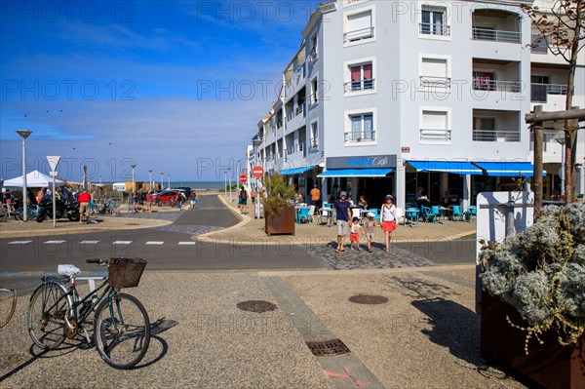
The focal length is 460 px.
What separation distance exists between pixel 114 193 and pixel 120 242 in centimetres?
3499

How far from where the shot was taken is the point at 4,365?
455cm

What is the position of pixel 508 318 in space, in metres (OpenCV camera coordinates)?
(1.91, 1.10, 4.04)

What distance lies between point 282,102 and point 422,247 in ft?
96.9

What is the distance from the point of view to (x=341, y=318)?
20.7 ft

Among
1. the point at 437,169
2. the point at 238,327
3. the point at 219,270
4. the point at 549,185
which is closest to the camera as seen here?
the point at 238,327

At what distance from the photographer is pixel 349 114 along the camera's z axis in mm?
25891

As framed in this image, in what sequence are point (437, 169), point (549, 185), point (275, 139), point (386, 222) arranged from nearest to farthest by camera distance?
1. point (386, 222)
2. point (437, 169)
3. point (549, 185)
4. point (275, 139)

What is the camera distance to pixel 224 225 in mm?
22406

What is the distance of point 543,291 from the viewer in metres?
3.63

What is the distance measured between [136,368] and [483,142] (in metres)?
25.1

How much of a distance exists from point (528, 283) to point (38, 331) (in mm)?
5061

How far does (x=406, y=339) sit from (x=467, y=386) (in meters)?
1.26

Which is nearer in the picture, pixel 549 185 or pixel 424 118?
pixel 424 118

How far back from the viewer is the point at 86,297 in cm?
487

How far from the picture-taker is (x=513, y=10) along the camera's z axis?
86.6 ft

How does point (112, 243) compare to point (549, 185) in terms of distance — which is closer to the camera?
point (112, 243)

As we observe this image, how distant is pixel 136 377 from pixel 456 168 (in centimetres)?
2235

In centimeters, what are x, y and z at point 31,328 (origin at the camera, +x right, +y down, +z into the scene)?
(-290, 149, 507)

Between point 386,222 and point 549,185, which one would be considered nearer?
point 386,222

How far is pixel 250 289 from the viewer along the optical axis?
26.5 feet

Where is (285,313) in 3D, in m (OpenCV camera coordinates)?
(-0.10, 1.69, 6.48)

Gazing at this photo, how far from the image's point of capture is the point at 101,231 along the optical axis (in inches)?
749
